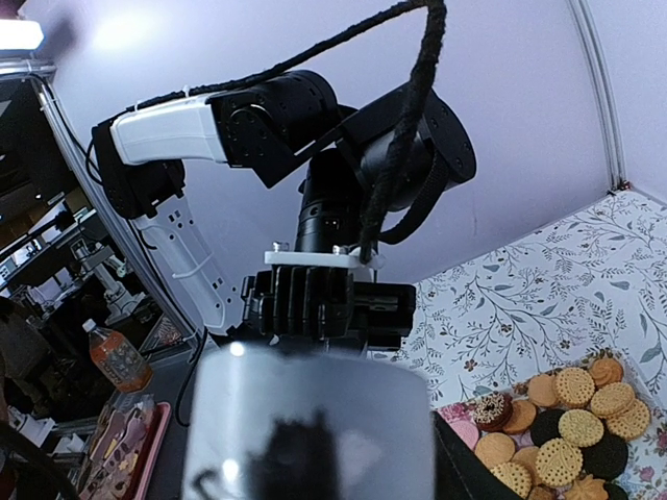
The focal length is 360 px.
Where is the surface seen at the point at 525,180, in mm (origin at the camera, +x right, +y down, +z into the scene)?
(373, -131, 617)

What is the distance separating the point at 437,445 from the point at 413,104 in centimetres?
9.5

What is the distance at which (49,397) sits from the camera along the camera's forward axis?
7.112 ft

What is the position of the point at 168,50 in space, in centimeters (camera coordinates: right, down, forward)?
(-30.0, -35.6, 52.4)

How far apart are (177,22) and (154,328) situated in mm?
882

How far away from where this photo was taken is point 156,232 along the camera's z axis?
394 millimetres

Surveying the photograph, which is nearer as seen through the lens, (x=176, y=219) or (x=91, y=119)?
(x=176, y=219)

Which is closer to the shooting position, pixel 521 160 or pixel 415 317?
pixel 415 317

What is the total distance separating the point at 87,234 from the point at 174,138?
694 mm

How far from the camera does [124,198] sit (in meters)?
0.35

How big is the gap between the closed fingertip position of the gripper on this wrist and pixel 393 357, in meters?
0.43

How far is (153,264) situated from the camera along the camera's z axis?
0.70m

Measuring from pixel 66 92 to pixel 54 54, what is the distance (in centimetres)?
9.4

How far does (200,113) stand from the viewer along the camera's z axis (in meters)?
0.24

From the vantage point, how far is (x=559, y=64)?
51.7 cm

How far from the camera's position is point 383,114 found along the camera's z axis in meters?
0.19

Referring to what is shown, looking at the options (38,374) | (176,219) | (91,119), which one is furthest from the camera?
(38,374)

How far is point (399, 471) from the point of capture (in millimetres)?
62

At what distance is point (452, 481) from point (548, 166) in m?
0.70

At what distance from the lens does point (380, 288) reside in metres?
0.20

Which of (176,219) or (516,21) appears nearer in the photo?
(176,219)

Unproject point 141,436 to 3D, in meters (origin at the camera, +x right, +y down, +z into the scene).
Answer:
(-0.353, 0.345, 0.519)

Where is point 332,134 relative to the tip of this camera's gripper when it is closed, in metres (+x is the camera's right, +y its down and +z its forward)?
(-0.002, -0.121, 0.115)

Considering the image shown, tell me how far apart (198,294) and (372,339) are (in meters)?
0.30

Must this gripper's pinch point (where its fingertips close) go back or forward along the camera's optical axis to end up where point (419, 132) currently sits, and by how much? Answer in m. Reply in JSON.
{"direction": "forward", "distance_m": 0.086}

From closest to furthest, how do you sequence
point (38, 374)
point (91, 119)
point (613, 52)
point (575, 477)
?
point (575, 477), point (613, 52), point (91, 119), point (38, 374)

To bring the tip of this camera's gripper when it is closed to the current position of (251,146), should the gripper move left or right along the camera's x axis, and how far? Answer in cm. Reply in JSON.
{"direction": "left", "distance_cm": 5.8}
